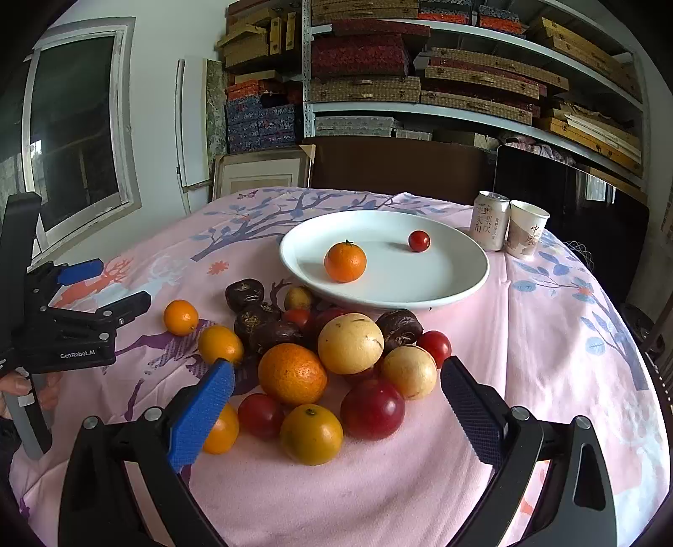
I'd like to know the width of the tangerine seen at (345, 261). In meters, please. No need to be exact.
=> Something like 0.04 m.
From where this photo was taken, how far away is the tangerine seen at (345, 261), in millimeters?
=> Roughly 265 mm from the viewpoint.
